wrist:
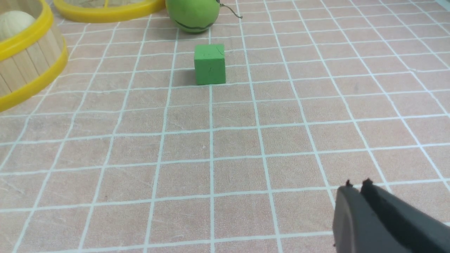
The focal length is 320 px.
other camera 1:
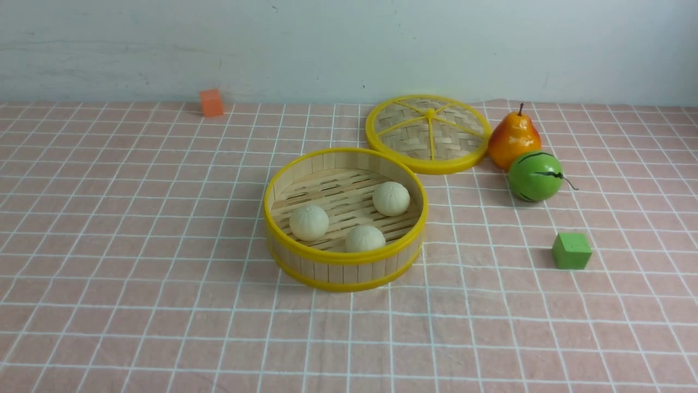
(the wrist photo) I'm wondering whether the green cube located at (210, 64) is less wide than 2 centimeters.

No.

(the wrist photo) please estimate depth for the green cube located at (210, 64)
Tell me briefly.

Roughly 36.9 centimeters from the viewpoint.

